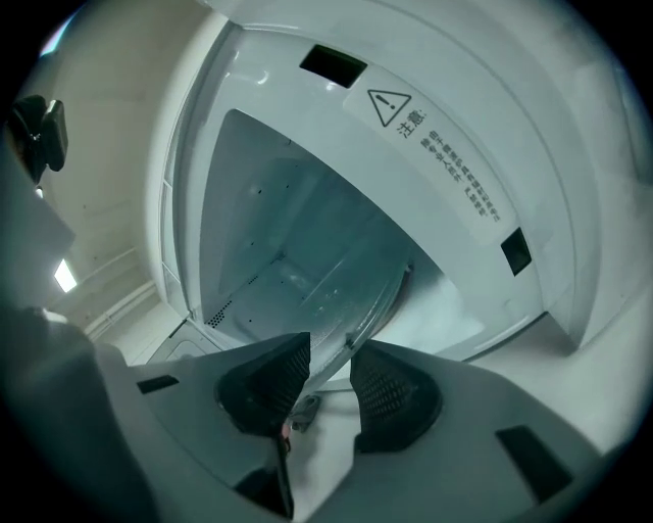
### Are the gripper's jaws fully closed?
No, there is a gap between the gripper's two jaws.

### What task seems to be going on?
Handling a microwave's turntable plate

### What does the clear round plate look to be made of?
Glass

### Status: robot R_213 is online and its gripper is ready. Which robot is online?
The robot that is online is R_213.

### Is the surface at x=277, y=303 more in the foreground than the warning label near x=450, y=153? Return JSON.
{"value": false}

